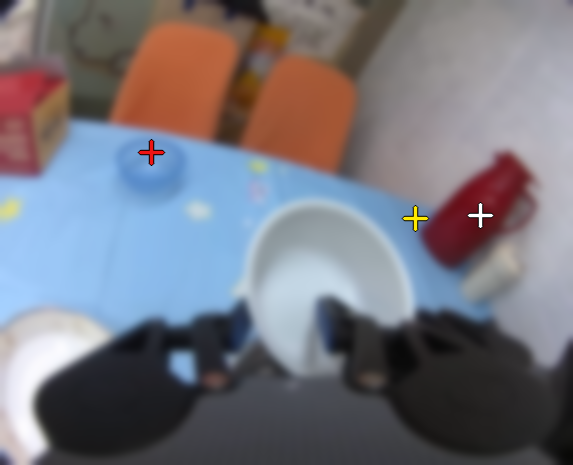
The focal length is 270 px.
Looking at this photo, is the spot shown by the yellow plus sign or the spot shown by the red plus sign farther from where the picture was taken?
the spot shown by the yellow plus sign
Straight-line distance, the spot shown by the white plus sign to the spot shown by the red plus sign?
approx. 61.4 centimeters
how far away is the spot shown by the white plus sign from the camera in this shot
approx. 45.5 centimeters
